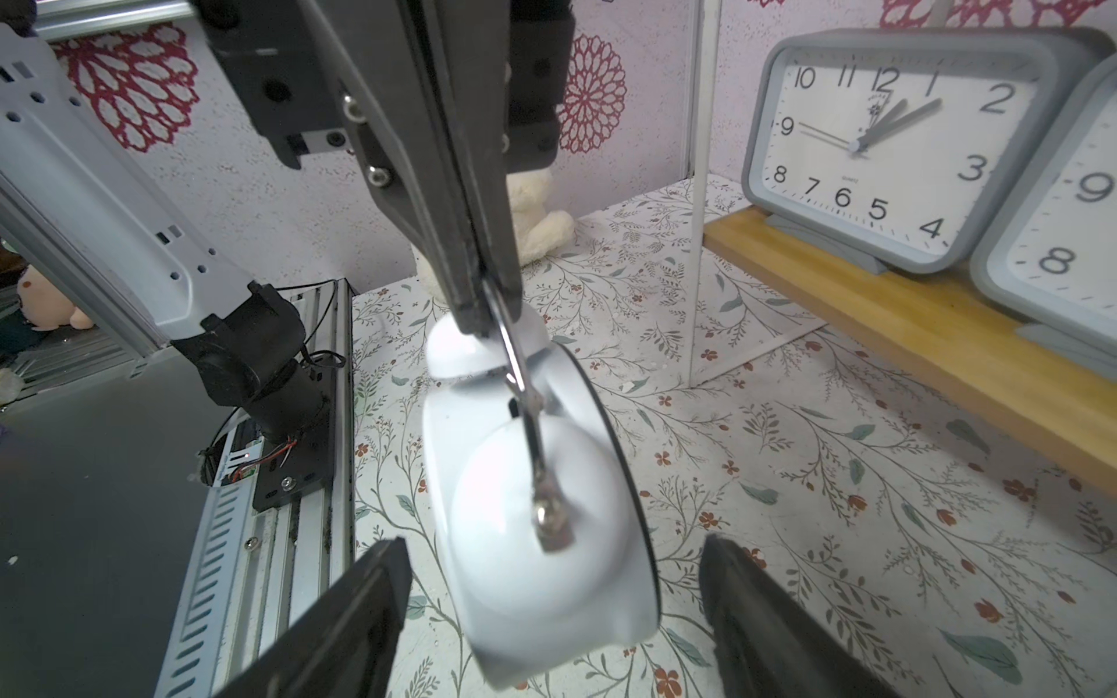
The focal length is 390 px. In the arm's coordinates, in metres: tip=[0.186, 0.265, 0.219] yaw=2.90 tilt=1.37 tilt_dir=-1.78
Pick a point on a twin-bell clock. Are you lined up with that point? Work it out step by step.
Twin-bell clock: at (531, 519)
Going straight down, the gripper lands at: (556, 564)
Offset right in the image ≈ -0.001 m
Offset up in the image ≈ -0.002 m
Image right, in the arm's axes = (cos(yaw), sin(yaw)) = (cos(2.90), sin(2.90)) = (-0.971, 0.239)
Image up, in the arm's axes = (-sin(yaw), cos(yaw)) = (-0.239, -0.971)
Move = offset right × image right + offset up × image up = -0.001 × (-0.971, 0.239) + (-0.002) × (-0.239, -0.971) = (0.001, 0.002) m
Goal = tip + move = (0.186, 0.265) + (0.001, 0.002) = (0.187, 0.267) m
Distance to move = √(0.001² + 0.002²) = 0.002 m
Lined up (within 0.02 m)? 0.002 < 0.02, so yes
